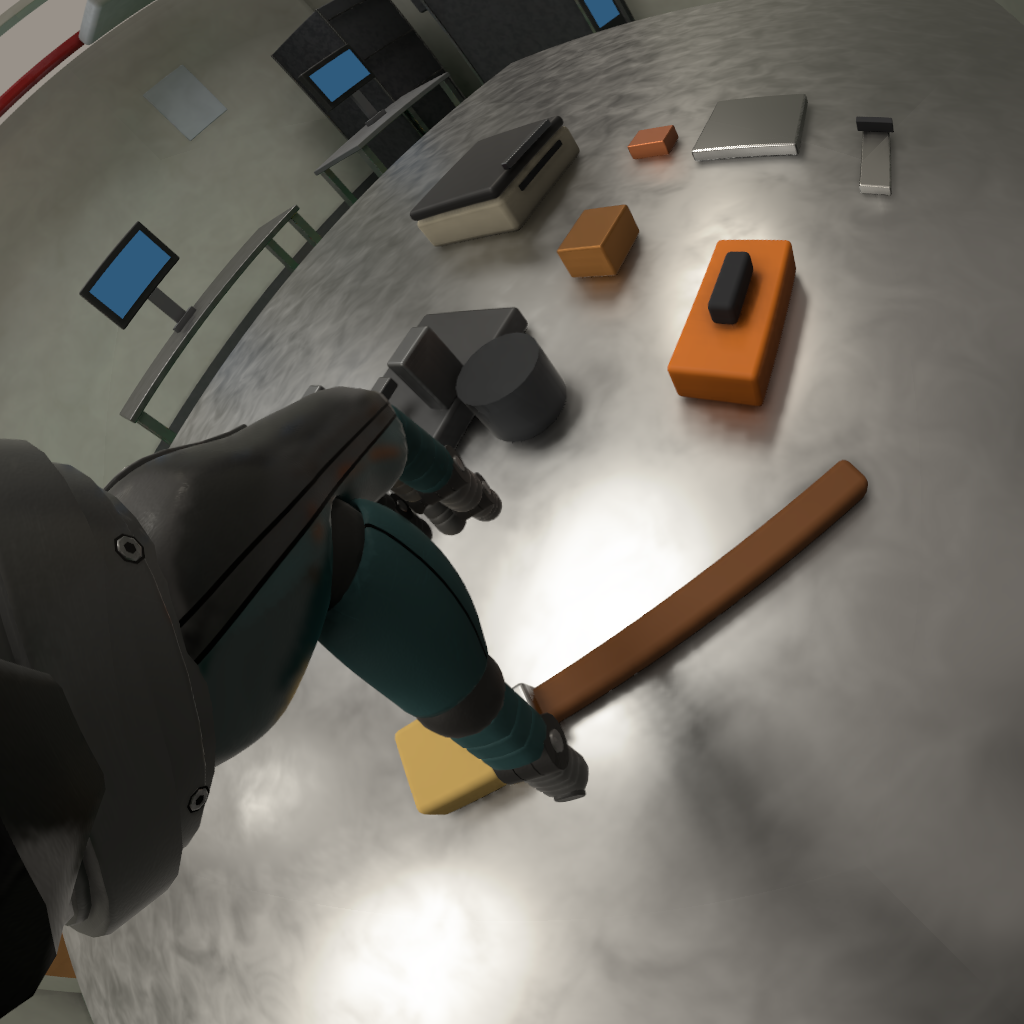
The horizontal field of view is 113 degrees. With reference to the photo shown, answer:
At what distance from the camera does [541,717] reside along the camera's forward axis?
0.425 ft

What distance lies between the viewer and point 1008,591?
0.554 ft

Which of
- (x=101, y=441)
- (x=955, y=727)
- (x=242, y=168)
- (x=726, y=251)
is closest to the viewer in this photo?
(x=955, y=727)

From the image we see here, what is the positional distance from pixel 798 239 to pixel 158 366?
292.4 centimetres

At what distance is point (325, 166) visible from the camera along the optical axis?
2846mm

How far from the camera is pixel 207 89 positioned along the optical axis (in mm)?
3016

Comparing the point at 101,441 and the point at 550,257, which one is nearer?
the point at 550,257

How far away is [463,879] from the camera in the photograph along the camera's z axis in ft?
0.801

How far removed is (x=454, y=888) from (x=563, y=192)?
0.695 meters

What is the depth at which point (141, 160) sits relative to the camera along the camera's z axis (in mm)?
2877

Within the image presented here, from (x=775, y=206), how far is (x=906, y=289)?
0.523 ft

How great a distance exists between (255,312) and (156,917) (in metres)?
4.825

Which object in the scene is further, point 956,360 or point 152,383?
point 152,383

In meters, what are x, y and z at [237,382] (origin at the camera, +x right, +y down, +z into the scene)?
(-0.502, -0.237, 0.843)

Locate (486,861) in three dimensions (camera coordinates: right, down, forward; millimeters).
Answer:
(-14, 194, 244)

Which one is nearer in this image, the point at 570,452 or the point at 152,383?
the point at 570,452

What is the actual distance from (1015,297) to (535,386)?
36.1cm

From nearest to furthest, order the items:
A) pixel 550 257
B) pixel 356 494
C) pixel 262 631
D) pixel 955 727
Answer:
pixel 262 631
pixel 356 494
pixel 955 727
pixel 550 257

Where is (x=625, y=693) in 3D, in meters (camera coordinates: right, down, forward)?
(0.059, 0.095, 0.257)

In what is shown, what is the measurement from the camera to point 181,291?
356.3 centimetres

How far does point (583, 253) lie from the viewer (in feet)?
1.362

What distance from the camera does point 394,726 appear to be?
320 mm

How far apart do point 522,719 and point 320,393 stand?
0.093 meters
